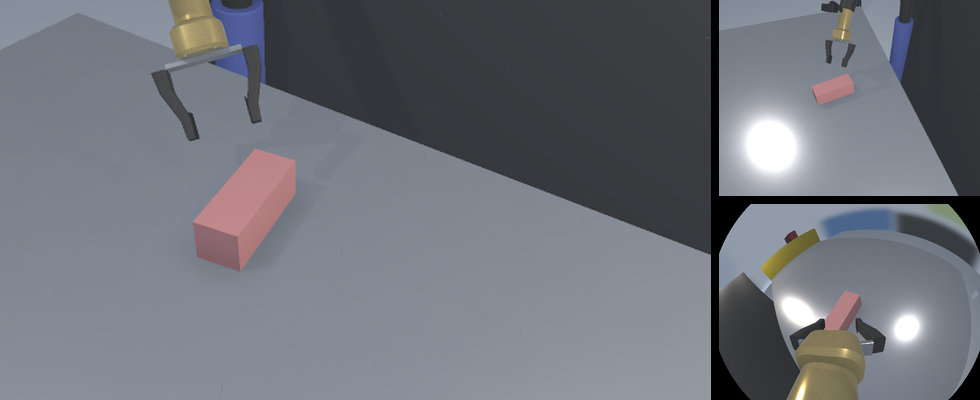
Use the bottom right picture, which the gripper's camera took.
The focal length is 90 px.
distance from camera to the block @ (843, 312)? (Unit: inches) Number only. 9.4
distance from camera to pixel (920, 313)? (Unit: inches) Number only. 8.7
distance from camera to pixel (769, 318)? (Unit: inches) Number only. 25.1
distance from camera to pixel (769, 314)? (Unit: inches) Number only. 27.3
distance from camera to pixel (907, 333)? (Unit: inches) Number only. 8.1
distance from camera to pixel (907, 303)? (Unit: inches) Number only. 10.1
Is the gap between the camera and pixel (889, 240) smaller than 40 inches? Reply YES or NO. YES
